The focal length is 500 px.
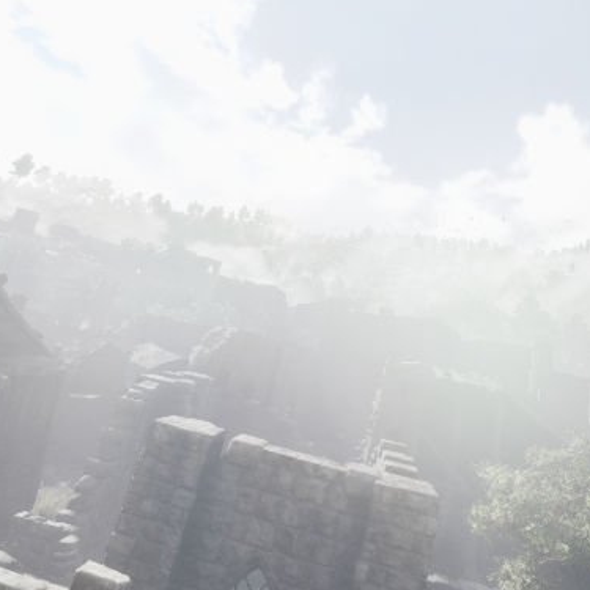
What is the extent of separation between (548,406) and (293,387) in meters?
20.6

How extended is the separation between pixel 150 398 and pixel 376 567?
41.7 ft

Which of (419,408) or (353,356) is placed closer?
(419,408)

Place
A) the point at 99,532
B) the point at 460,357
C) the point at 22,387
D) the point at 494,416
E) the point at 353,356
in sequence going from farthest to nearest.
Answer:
1. the point at 353,356
2. the point at 460,357
3. the point at 494,416
4. the point at 22,387
5. the point at 99,532

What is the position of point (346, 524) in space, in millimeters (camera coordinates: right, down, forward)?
(1140, 4451, 10767)

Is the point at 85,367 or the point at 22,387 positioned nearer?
the point at 22,387

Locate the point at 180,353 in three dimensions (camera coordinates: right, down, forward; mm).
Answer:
(-10838, 5377, 53390)

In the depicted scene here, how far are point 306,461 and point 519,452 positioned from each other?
24.3 meters

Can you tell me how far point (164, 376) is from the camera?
76.8 ft

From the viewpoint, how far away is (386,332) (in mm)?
45748

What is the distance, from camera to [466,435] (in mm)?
31094

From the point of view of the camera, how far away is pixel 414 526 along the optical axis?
405 inches

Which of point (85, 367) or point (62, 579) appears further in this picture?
point (85, 367)

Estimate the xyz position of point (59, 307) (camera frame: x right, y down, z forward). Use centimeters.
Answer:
(-2681, 93, 6388)

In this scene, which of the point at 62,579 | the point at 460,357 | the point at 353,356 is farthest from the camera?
the point at 353,356

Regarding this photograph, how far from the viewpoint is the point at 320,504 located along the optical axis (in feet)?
35.8

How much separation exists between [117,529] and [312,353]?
33.9 metres

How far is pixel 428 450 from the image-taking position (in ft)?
103

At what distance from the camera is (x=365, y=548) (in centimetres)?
1036

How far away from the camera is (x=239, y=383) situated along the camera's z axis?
33.7 meters

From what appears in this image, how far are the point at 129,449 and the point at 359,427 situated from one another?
27.9 m

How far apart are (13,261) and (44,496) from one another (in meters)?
58.8

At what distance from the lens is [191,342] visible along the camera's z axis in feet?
174
